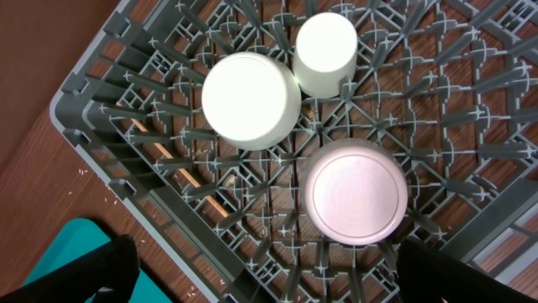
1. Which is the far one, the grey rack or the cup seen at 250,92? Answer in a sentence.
Between the grey rack and the cup seen at 250,92, the greater distance from the camera belongs to the grey rack.
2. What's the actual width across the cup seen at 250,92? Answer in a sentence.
The cup seen at 250,92 is approximately 11.3 cm in width.
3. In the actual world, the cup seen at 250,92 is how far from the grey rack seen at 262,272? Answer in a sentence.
The distance from the cup seen at 250,92 to the grey rack seen at 262,272 is 24.6 cm.
